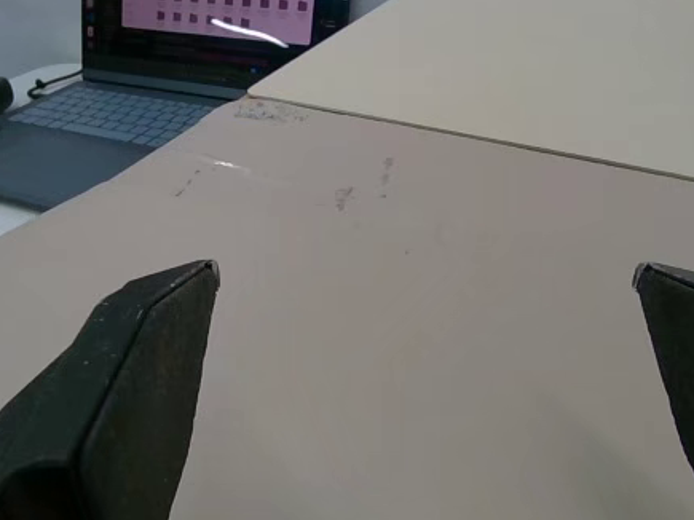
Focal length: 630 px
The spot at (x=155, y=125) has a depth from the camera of 0.651 meters.
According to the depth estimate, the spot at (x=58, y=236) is 0.200 meters from the camera.
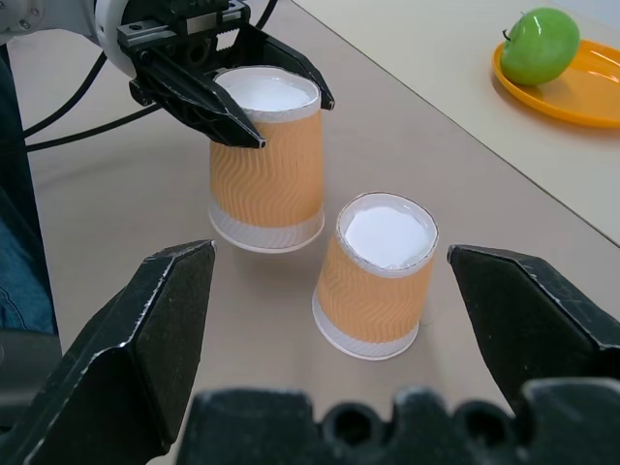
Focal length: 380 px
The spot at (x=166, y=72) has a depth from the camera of 0.176 meters.
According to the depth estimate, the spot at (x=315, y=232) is 0.243 meters from the camera.
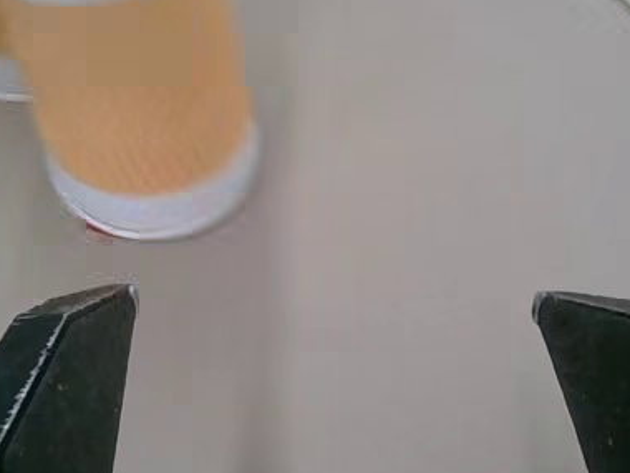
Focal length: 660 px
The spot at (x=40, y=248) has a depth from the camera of 0.197 meters.
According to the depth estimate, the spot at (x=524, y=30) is 0.263 meters from the camera.
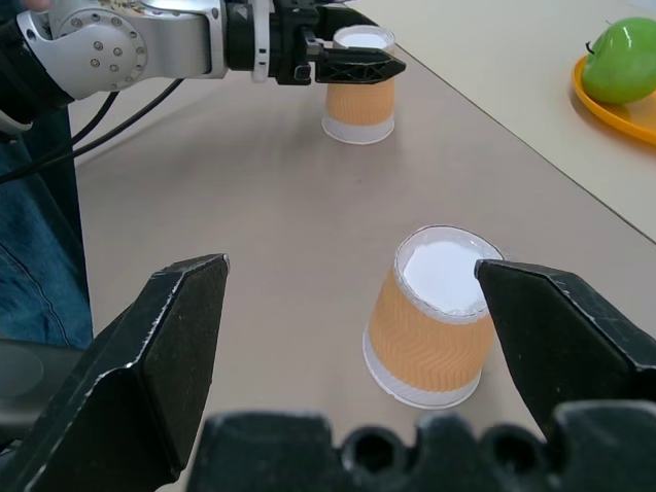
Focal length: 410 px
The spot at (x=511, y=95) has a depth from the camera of 0.450 meters.
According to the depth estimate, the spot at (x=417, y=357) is 0.204 meters from the camera.
